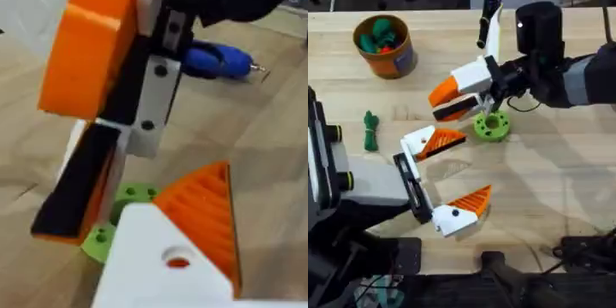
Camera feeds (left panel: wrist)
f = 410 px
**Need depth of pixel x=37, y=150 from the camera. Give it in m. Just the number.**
0.476

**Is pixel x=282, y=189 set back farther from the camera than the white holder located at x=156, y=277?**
yes

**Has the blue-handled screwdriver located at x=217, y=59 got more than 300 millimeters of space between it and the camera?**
yes

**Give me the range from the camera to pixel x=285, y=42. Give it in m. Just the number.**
0.782

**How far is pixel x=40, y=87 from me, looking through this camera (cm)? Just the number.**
59.2

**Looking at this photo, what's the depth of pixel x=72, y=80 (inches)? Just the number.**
5.9

